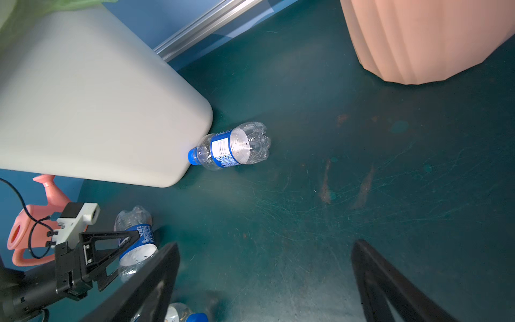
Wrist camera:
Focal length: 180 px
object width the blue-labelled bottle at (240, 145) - 5.2 centimeters
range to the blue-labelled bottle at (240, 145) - 26.7 centimeters
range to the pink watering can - 48.1 centimeters
